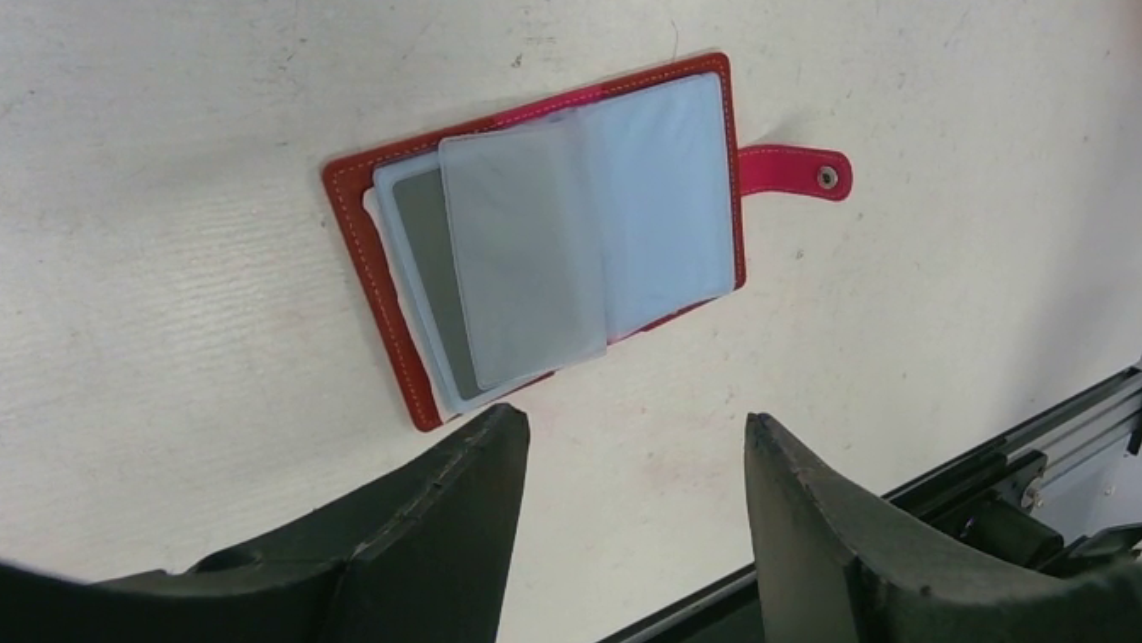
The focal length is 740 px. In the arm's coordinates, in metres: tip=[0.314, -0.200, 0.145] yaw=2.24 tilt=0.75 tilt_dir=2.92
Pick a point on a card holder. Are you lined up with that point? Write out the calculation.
Card holder: pixel (537, 221)
Going straight down, the gripper lands at: (420, 259)
Offset right in the image: about 0.040 m
Offset up in the image: about 0.008 m
Image right, in the arm's axes = (cos(yaw), sin(yaw)) = (cos(2.24), sin(2.24)) = (-0.620, 0.784)
Image up, in the arm's axes = (-sin(yaw), cos(yaw)) = (-0.784, -0.620)
Move = offset right * image right + offset up * image up = 0.040 * (-0.620, 0.784) + 0.008 * (-0.784, -0.620) = (-0.031, 0.026) m
Target = tip + move = (0.314, -0.200) + (-0.031, 0.026) = (0.283, -0.174) m
Distance to move = sqrt((-0.031)^2 + 0.026^2) = 0.040 m
Lined up (within 0.02 m)? 0.040 >= 0.02, so no
